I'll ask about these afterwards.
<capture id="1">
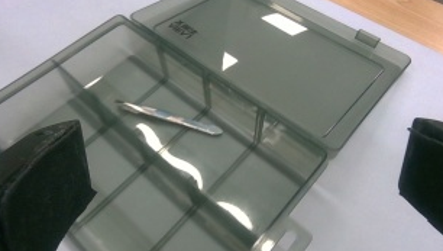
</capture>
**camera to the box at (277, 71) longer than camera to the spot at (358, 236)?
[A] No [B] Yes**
B

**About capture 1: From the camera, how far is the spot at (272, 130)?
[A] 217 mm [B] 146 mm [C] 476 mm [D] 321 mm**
A

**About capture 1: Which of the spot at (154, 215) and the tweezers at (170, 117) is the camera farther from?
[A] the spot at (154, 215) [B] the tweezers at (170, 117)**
B

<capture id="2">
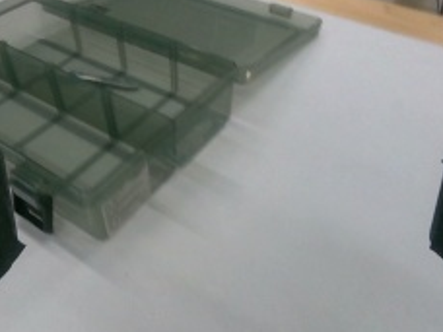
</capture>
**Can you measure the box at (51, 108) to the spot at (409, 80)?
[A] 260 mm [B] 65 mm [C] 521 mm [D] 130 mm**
A

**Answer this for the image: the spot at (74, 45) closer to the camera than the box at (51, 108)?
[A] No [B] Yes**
A

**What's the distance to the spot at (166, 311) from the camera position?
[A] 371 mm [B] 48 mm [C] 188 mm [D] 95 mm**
C

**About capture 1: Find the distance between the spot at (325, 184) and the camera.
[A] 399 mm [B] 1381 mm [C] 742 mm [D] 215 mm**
D

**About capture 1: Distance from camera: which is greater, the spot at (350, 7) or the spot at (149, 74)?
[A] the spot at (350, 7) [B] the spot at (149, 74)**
A

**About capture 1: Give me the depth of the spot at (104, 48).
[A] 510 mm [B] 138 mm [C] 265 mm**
C

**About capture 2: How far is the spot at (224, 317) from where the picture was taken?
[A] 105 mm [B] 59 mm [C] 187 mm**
C

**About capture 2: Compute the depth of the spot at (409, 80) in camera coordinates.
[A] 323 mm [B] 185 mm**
A

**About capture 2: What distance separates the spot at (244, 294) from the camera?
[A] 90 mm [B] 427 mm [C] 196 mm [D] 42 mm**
C

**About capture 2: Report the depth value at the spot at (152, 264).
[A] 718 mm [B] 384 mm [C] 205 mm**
C

